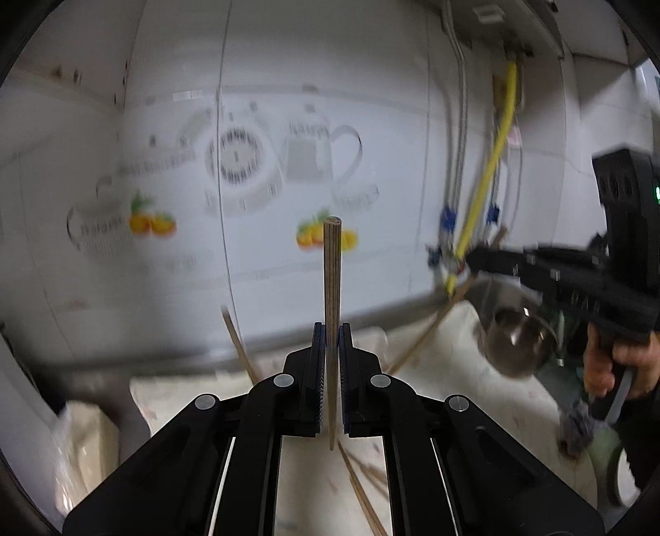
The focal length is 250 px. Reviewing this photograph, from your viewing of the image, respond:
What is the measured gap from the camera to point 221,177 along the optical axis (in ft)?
0.90

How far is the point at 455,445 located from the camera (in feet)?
0.16

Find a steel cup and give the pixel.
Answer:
[520,342]

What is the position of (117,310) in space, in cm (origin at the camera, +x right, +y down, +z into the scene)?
(-30.9, 6.3, 26.4)

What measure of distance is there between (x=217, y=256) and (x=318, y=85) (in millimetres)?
262

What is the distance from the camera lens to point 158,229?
0.850 ft

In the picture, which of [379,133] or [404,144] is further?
[404,144]

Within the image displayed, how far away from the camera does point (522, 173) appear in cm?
45.2

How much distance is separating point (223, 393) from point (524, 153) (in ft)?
2.56

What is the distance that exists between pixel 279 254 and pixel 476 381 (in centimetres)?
45.0

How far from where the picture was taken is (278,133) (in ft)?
0.92

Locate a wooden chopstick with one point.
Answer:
(332, 272)

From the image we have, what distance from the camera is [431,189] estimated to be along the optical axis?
420mm

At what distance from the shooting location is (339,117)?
302 mm

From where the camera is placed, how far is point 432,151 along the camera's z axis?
388mm

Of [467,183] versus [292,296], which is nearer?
[292,296]

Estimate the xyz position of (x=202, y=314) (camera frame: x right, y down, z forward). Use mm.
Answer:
(-188, 70, 330)

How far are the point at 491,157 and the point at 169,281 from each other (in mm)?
560

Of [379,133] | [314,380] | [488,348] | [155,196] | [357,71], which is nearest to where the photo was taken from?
[314,380]
